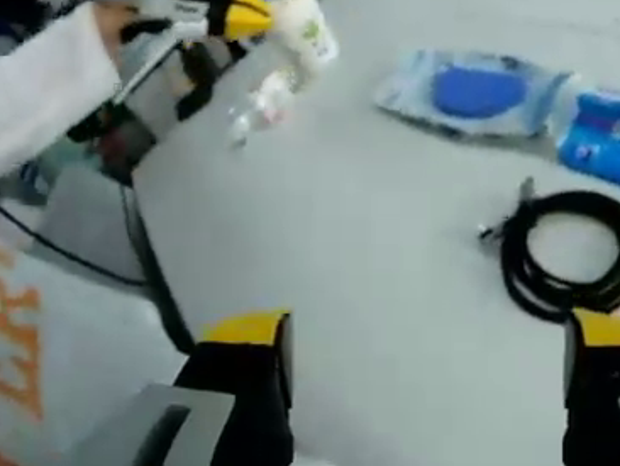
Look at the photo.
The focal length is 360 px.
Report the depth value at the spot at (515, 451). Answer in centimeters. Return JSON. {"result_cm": 17.0}
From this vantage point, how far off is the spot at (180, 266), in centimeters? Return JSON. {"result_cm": 44.5}
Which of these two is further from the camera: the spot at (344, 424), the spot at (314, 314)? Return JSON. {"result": "spot at (314, 314)"}
